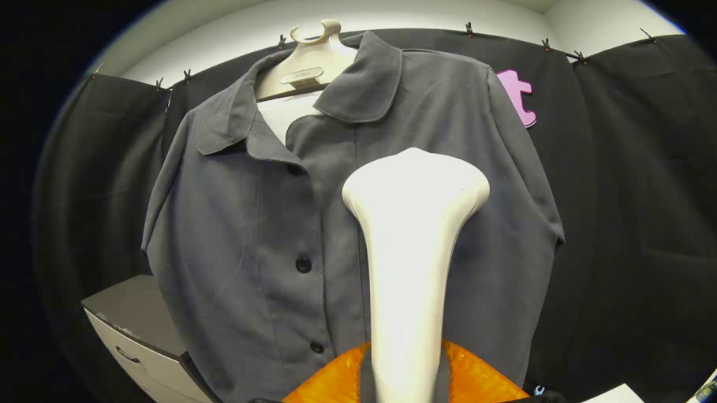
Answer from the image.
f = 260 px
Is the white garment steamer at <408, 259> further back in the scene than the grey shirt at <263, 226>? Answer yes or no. No
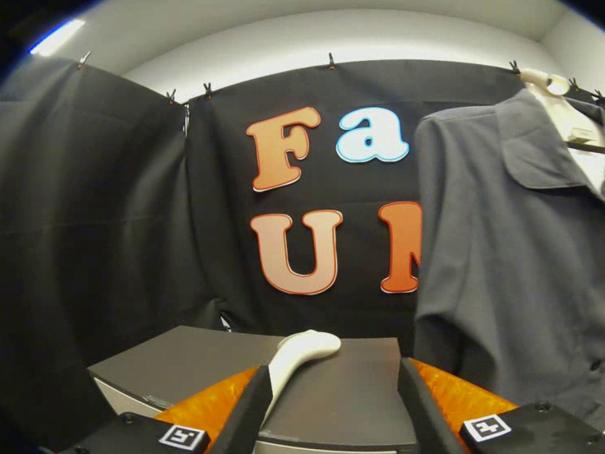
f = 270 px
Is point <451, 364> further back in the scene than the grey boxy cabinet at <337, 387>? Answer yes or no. No
